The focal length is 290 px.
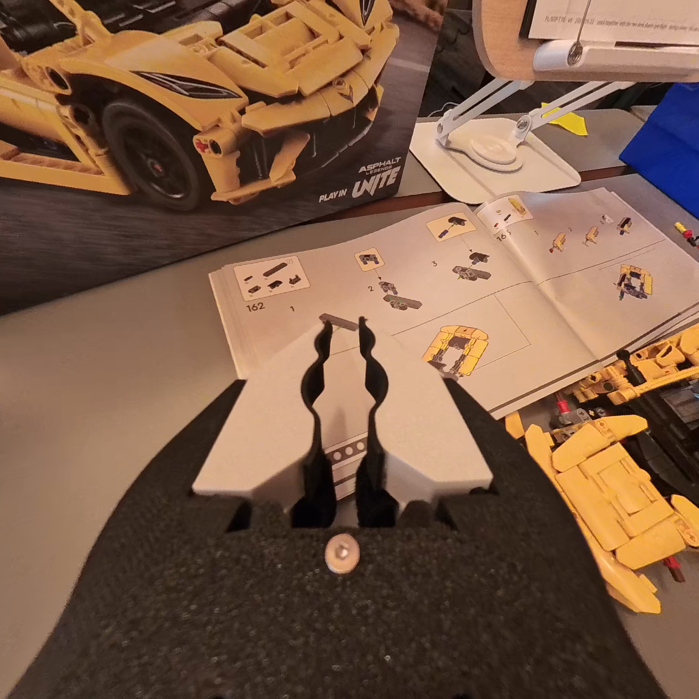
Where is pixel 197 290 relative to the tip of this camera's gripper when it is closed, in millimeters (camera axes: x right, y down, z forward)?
(-118, -32, 76)

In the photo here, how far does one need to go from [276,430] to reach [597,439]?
196 millimetres

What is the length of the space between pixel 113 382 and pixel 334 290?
0.543ft

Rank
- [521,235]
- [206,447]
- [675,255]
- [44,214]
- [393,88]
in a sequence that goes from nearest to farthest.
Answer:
[206,447] < [44,214] < [393,88] < [521,235] < [675,255]

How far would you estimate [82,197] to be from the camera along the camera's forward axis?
0.170 m

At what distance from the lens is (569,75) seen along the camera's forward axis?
23.9 centimetres

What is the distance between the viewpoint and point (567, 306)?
0.262 metres

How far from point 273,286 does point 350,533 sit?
0.695 ft

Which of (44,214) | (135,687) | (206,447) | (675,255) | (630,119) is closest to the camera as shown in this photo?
(135,687)

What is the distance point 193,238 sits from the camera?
227 millimetres

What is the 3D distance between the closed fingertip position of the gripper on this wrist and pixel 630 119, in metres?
0.763

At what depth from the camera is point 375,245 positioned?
0.900 feet

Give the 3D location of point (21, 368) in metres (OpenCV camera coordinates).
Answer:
(-0.204, 0.012, 0.182)

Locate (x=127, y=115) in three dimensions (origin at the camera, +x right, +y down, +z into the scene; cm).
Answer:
(-11.7, -12.3, 15.5)

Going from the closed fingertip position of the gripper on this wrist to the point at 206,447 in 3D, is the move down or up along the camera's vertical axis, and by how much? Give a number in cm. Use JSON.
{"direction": "down", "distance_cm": 3.8}

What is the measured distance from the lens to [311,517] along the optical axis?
6.56 inches

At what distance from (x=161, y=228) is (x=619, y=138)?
0.703 metres

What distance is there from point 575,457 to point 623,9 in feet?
1.087

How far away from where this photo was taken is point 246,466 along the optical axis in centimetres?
6.8

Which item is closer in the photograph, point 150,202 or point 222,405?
point 222,405

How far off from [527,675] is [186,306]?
0.245 meters

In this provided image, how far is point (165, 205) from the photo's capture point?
0.198 m

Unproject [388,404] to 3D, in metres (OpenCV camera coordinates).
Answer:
(0.011, 0.016, 0.085)

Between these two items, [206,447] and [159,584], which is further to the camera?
[206,447]

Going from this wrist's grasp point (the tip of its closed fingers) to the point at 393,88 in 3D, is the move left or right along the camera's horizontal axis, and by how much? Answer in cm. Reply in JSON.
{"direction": "right", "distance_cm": 3.3}

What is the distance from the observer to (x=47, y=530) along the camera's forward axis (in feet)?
0.487

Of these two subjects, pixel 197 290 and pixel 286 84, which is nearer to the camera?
pixel 286 84
